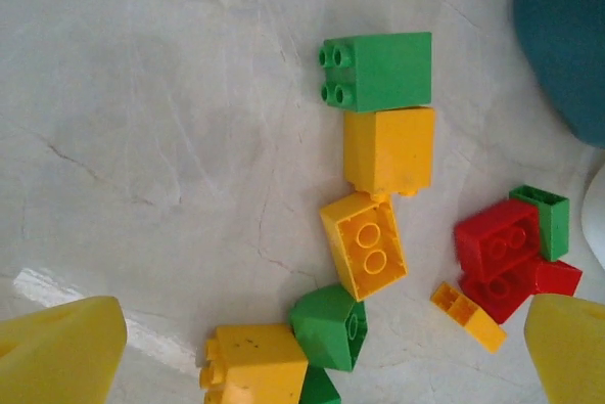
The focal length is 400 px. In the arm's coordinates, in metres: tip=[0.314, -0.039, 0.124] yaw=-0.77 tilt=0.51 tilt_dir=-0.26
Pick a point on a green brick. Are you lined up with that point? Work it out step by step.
Green brick: pixel (378, 72)
Going straight down, the gripper lands at: (222, 197)
Offset right in the image ~ 0.061 m
Offset up in the image ~ 0.056 m
Image right, in the arm's axes = (cos(yaw), sin(yaw)) = (cos(-0.77), sin(-0.77)) = (0.718, -0.696)
Image up, in the arm's axes = (-sin(yaw), cos(yaw)) = (0.696, 0.718)
Move = offset right * image right + offset up * image up = 0.061 * (0.718, -0.696) + 0.056 * (0.696, 0.718) = (0.083, -0.002) m
Target = tip + move = (0.314, -0.039) + (0.083, -0.002) = (0.397, -0.041) m
Length of the move = sqrt(0.083**2 + (-0.002)**2) = 0.083 m
Lined up (within 0.02 m)? 0.083 >= 0.02, so no
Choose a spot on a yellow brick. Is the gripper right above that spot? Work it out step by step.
Yellow brick: pixel (389, 143)
Going straight down, the gripper lands at: (222, 197)
Offset right in the image ~ 0.068 m
Offset up in the image ~ 0.026 m
Image right, in the arm's axes = (cos(yaw), sin(yaw)) = (cos(-0.77), sin(-0.77)) = (0.718, -0.696)
Image up, in the arm's axes = (-sin(yaw), cos(yaw)) = (0.696, 0.718)
Move = offset right * image right + offset up * image up = 0.068 * (0.718, -0.696) + 0.026 * (0.696, 0.718) = (0.067, -0.029) m
Target = tip + move = (0.314, -0.039) + (0.067, -0.029) = (0.381, -0.068) m
Length of the move = sqrt(0.067**2 + (-0.029)**2) = 0.073 m
Lined up (within 0.02 m)? 0.073 >= 0.02, so no
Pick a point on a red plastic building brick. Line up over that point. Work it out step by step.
Red plastic building brick: pixel (496, 239)
Going straight down, the gripper lands at: (222, 197)
Offset right in the image ~ 0.153 m
Offset up in the image ~ -0.040 m
Image right, in the arm's axes = (cos(yaw), sin(yaw)) = (cos(-0.77), sin(-0.77)) = (0.718, -0.696)
Image up, in the arm's axes = (-sin(yaw), cos(yaw)) = (0.696, 0.718)
Move = offset right * image right + offset up * image up = 0.153 * (0.718, -0.696) + (-0.040) * (0.696, 0.718) = (0.082, -0.135) m
Target = tip + move = (0.314, -0.039) + (0.082, -0.135) = (0.396, -0.174) m
Length of the move = sqrt(0.082**2 + (-0.135)**2) = 0.158 m
Lined up before the move (within 0.02 m)? 0.158 >= 0.02, so no
